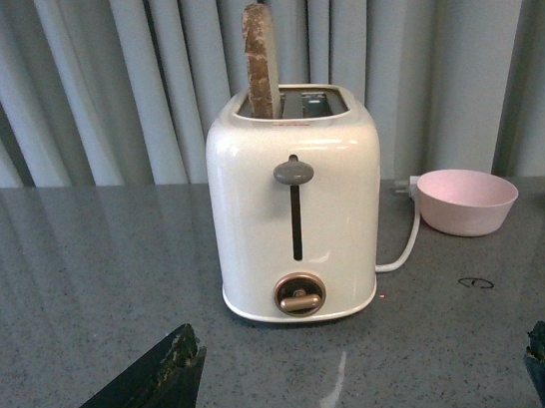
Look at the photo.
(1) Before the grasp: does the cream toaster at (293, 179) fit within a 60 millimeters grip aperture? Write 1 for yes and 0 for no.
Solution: 0
